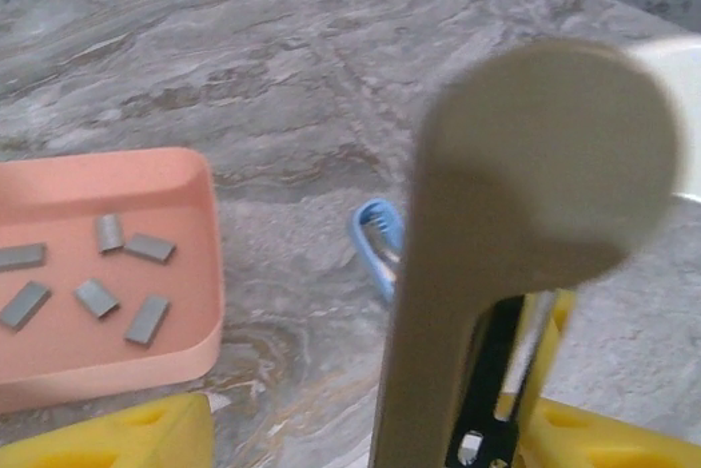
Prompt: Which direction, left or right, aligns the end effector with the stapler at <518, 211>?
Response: Right

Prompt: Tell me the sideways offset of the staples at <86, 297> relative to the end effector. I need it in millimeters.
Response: 141 mm to the left

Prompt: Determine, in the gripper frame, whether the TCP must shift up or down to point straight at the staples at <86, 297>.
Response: Down

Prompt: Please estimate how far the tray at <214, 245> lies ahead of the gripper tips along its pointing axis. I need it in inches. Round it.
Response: 7 in

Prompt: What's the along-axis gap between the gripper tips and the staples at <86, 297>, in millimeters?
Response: 164 mm

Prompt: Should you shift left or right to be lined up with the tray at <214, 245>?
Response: Left

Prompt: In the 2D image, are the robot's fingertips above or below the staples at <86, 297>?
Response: Below

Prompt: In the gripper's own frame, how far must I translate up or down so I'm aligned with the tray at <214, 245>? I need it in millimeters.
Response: 56 mm down

